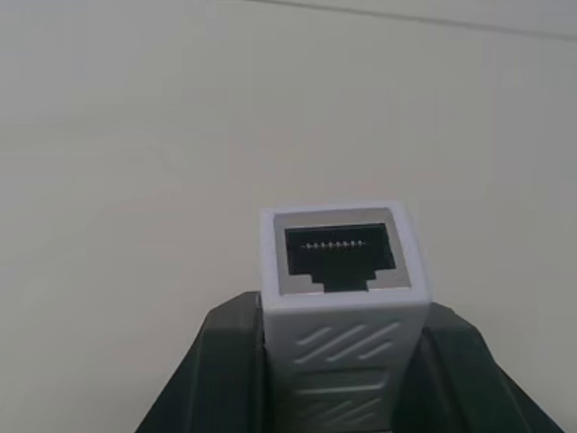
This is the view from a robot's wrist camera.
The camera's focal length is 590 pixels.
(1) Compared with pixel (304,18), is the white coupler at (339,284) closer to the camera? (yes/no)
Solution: Yes.
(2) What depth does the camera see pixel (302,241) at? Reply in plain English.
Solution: The distance from the camera to pixel (302,241) is 7.6 cm.
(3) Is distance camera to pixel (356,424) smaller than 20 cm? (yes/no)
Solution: Yes.
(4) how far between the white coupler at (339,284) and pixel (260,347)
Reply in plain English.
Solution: The 3D distance between the white coupler at (339,284) and pixel (260,347) comes to 1.3 cm.
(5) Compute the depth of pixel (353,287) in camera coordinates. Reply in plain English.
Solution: Pixel (353,287) lies at roughly 7.2 cm from the camera.
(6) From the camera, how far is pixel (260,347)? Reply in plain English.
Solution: The photo places pixel (260,347) at a depth of 7.4 cm.
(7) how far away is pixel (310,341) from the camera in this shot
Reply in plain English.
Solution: Measured from the camera, pixel (310,341) is 7.4 cm away.
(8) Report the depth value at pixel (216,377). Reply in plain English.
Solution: Relative to the camera, pixel (216,377) sits at a depth of 6.8 cm.
